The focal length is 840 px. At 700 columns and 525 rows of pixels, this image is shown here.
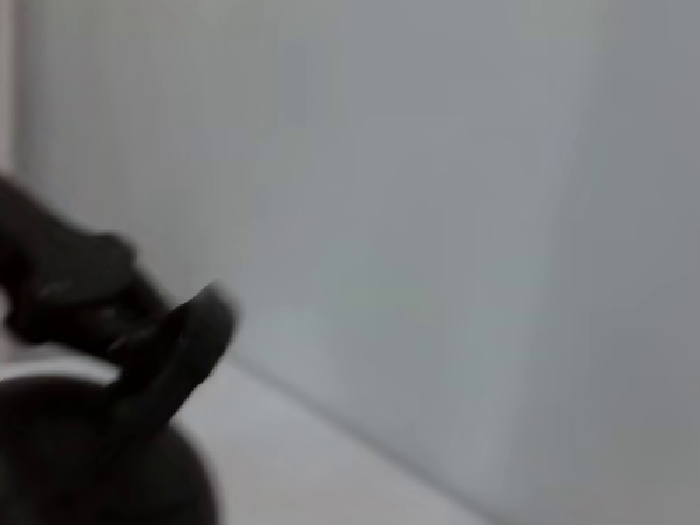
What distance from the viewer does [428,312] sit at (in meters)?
0.608

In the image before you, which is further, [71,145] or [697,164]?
[71,145]

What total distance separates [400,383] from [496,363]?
107 mm

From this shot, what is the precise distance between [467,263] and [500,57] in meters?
0.136

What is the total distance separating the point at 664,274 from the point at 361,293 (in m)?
0.276

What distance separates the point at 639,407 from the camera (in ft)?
1.530

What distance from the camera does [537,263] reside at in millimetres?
521

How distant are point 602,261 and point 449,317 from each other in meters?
0.138

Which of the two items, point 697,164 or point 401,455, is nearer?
point 697,164

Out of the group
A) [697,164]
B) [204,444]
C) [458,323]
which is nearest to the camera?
[697,164]

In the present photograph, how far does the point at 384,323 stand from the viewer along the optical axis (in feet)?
2.137

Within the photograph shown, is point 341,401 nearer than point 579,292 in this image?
No

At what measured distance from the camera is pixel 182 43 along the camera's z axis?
90.1cm

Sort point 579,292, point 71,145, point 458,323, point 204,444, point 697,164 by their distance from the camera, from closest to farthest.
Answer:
point 697,164, point 579,292, point 458,323, point 204,444, point 71,145

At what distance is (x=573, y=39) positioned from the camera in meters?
0.490

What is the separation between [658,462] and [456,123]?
0.253m

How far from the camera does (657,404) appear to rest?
0.457m

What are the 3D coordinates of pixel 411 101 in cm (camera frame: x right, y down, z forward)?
(4.4, -11.6, 61.0)

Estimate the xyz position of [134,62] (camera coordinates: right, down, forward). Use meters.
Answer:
(-0.252, -0.235, 1.007)

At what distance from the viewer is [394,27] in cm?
62.0

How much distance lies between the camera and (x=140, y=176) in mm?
1016

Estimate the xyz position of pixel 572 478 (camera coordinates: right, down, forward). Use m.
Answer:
(0.134, 0.130, 0.508)

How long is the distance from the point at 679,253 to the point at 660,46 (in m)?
0.109
